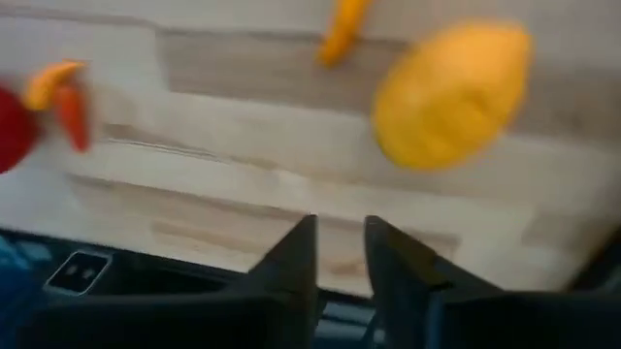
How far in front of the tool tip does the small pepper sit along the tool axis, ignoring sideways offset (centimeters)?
8 centimetres
